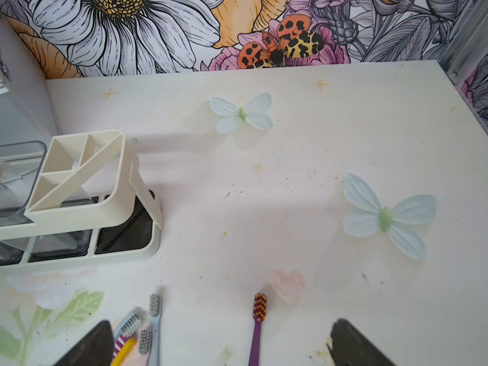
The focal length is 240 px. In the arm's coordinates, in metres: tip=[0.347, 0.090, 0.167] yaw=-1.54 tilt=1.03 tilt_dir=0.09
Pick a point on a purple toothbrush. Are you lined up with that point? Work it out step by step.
Purple toothbrush: pixel (256, 339)
Going straight down, the gripper lands at: (238, 345)
Offset right in the image ≈ 0.017 m
Offset up in the image ≈ 0.004 m
Image right, in the arm's axes = (cos(yaw), sin(yaw)) = (cos(-1.54), sin(-1.54)) = (0.031, -1.000)
Image up, in the arm's axes = (-sin(yaw), cos(yaw)) = (1.000, 0.031)
Move = offset right × image right + offset up × image up = 0.017 × (0.031, -1.000) + 0.004 × (1.000, 0.031) = (0.005, -0.017) m
New position = tip + move = (0.347, 0.090) + (0.005, -0.017) = (0.352, 0.073) m
Length of the move = √(0.005² + (-0.017)²) = 0.018 m
Lined up (within 0.02 m)? 0.018 < 0.02, so yes
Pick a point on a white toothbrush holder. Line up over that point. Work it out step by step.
White toothbrush holder: pixel (80, 175)
Going straight down, the gripper lands at: (238, 345)
Offset right in the image ≈ -0.130 m
Offset up in the image ≈ 0.115 m
Image right, in the arm's axes = (cos(yaw), sin(yaw)) = (cos(-1.54), sin(-1.54)) = (0.031, -1.000)
Image up, in the arm's axes = (-sin(yaw), cos(yaw)) = (1.000, 0.031)
Move = offset right × image right + offset up × image up = -0.130 × (0.031, -1.000) + 0.115 × (1.000, 0.031) = (0.111, 0.134) m
New position = tip + move = (0.347, 0.090) + (0.111, 0.134) = (0.458, 0.224) m
Length of the move = √(0.111² + 0.134²) = 0.174 m
Lined up already (within 0.02 m)? 0.174 ≥ 0.02, so no
